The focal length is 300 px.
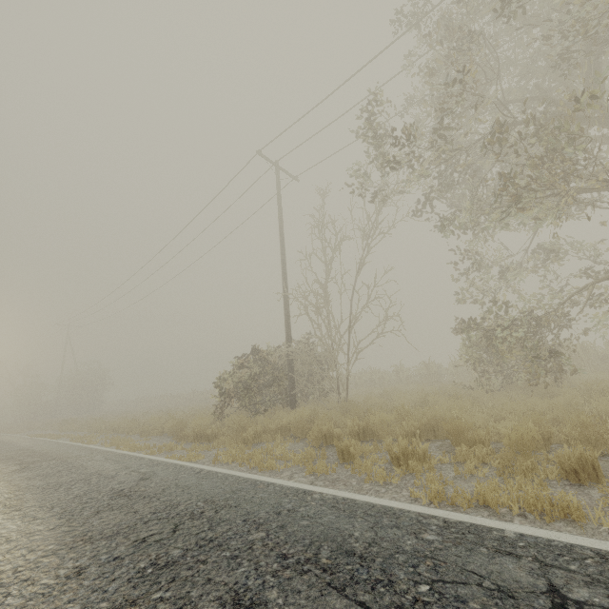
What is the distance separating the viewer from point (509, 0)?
233 inches

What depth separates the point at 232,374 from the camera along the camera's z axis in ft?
41.4

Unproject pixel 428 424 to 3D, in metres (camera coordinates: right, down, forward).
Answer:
(2.59, 2.51, 6.35)

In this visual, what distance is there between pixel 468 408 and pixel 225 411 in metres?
10.8

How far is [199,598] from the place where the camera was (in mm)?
1842

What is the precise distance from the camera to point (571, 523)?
2.54 m

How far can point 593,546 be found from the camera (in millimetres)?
2018

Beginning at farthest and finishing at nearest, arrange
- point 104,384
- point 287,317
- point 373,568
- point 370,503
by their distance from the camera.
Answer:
point 104,384 → point 287,317 → point 370,503 → point 373,568

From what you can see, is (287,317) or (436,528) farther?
(287,317)

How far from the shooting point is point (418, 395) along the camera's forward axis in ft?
35.9

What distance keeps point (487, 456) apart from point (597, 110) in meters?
9.17

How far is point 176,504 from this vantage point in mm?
3521

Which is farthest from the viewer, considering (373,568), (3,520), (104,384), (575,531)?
(104,384)

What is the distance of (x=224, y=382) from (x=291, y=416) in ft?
14.9

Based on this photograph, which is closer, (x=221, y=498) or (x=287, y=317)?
(x=221, y=498)

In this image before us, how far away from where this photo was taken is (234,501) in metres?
3.44

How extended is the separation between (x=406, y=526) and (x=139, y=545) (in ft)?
7.42

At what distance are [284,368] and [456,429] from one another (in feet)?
33.4

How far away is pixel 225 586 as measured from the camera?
1929 millimetres

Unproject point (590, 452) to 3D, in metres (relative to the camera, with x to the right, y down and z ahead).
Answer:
(3.11, 1.61, 3.31)

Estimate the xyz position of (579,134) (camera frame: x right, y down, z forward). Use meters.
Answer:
(4.87, -3.01, 5.40)
